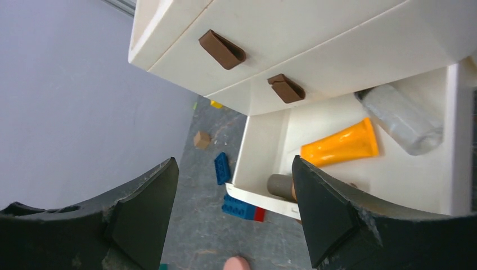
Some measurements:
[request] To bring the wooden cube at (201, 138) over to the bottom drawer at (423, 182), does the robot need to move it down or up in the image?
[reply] down
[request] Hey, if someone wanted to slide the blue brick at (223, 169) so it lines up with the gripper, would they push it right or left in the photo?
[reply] right
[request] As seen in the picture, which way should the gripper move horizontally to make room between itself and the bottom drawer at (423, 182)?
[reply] left
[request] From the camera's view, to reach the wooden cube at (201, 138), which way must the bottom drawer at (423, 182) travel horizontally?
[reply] left
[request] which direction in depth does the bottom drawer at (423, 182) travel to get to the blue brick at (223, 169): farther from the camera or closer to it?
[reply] farther
